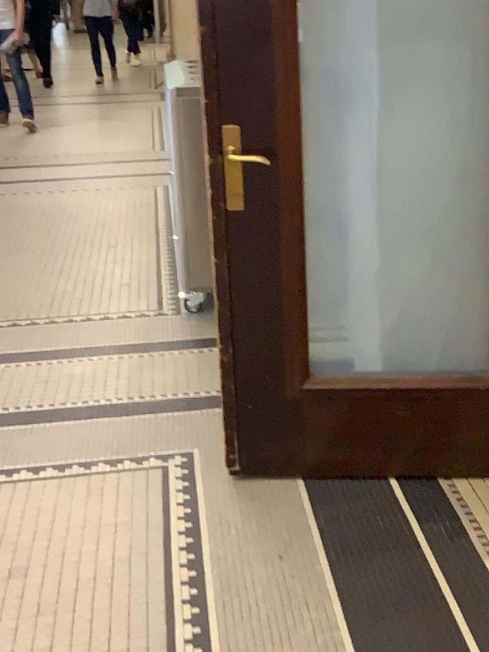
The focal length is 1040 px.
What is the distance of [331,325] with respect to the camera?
3769 millimetres

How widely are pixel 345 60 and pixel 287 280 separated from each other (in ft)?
3.03

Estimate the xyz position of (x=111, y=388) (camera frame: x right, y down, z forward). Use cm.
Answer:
(-49, 23, 393)

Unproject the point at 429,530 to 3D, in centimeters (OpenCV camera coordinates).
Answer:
(51, 56, 287)

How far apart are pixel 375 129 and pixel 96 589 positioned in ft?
4.91

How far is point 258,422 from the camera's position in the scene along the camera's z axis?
10.2ft

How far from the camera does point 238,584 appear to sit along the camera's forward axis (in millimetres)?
2674

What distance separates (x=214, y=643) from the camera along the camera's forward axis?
245 centimetres

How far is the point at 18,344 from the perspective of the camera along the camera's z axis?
439 cm

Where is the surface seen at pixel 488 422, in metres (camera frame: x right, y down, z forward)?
(0.72, 0.29, 3.05)

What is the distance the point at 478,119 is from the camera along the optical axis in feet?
9.71

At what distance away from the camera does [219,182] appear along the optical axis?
286 centimetres

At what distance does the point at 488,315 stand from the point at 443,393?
0.90 ft

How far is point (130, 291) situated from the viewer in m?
4.95

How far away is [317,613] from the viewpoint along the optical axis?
2.54m
